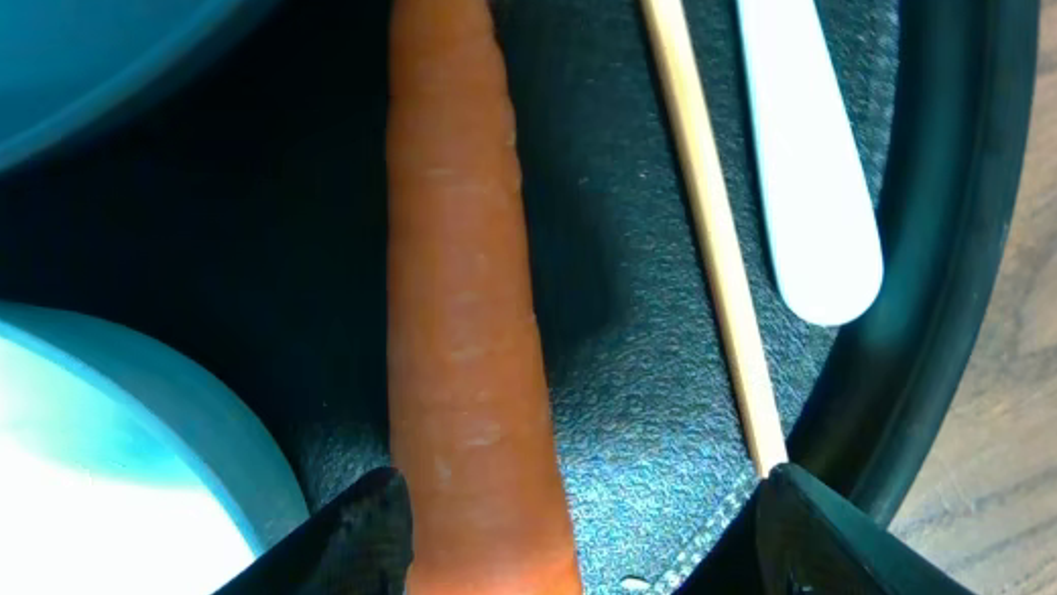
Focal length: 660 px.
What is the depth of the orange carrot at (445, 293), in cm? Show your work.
Real size: about 2.1 cm
Edges: (388, 300), (529, 285)
Apparent size = sqrt((529 - 388)^2 + (300 - 285)^2) = 142 px
Depth = focal length * real size / apparent size = 660 * 2.1 / 142 = 9.8 cm
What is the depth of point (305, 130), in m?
0.118
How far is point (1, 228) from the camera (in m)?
0.112
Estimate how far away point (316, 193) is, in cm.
12.0
